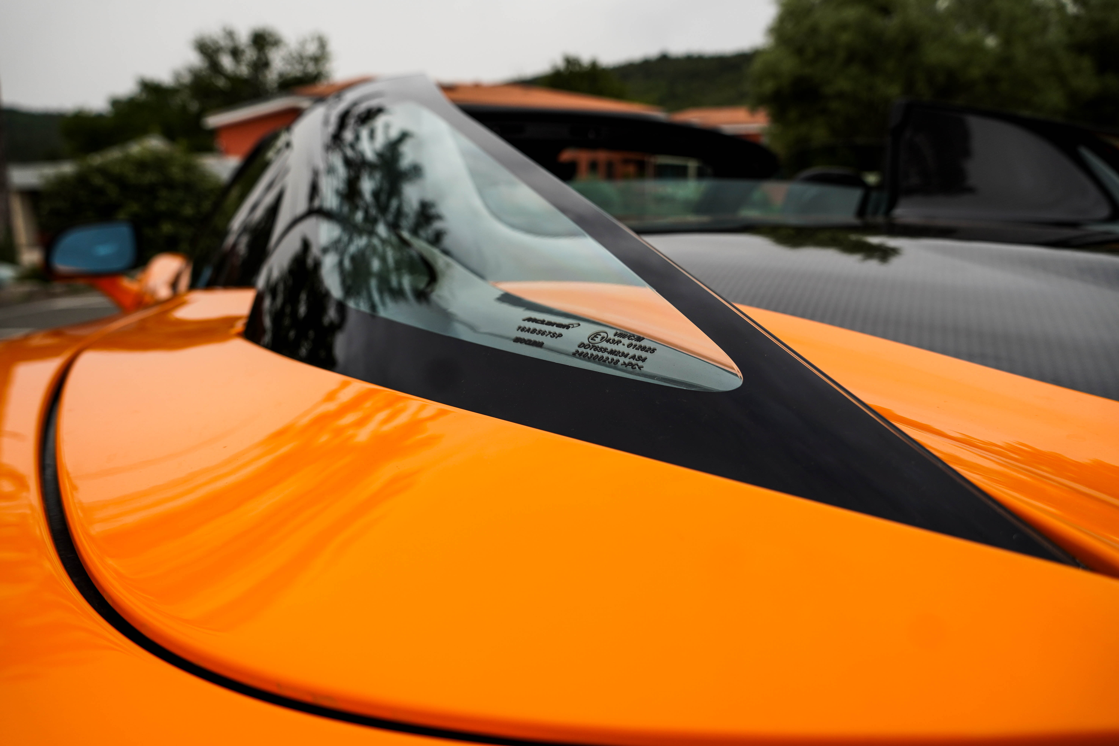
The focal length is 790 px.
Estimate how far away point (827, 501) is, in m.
0.526
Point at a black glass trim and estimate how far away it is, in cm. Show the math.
Position in the image: (642, 413)
Edges: (290, 256), (1073, 564)
Apparent size = sqrt((1073 - 290)**2 + (564 - 256)**2) = 841 px
Real size ~ 61.1 cm
Distance from the camera = focal length * real size / apparent size = 790 * 61.1 / 841 = 57.4 cm
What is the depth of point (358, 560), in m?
0.531
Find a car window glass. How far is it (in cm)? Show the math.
Position in the image: (487, 256)
Edges: (326, 169), (735, 387)
Apparent size = sqrt((735 - 326)**2 + (387 - 169)**2) = 463 px
Real size ~ 42.3 cm
Distance from the camera = focal length * real size / apparent size = 790 * 42.3 / 463 = 72.2 cm
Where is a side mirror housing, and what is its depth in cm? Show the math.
Position in the image: (112, 263)
Edges: (50, 244), (187, 286)
Apparent size = sqrt((187 - 50)**2 + (286 - 244)**2) = 143 px
Real size ~ 27.8 cm
Distance from the camera = focal length * real size / apparent size = 790 * 27.8 / 143 = 153.6 cm
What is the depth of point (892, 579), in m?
0.497
